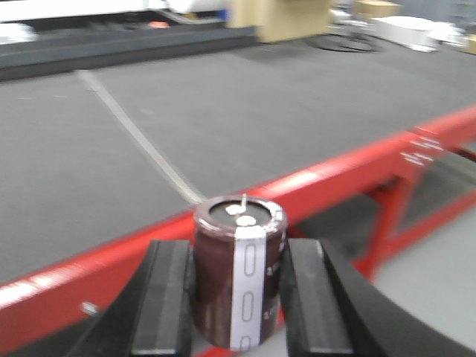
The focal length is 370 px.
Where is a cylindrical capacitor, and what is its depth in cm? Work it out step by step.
Position in the image: (240, 236)
Edges: (196, 272), (278, 272)
Size in the image = 278 - 196 = 82 px
Real size ~ 2.4 cm
Depth = focal length * real size / size in the image = 370 * 2.4 / 82 = 10.8 cm
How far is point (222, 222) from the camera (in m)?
0.108
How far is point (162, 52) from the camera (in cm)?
139.2
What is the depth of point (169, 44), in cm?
140.3
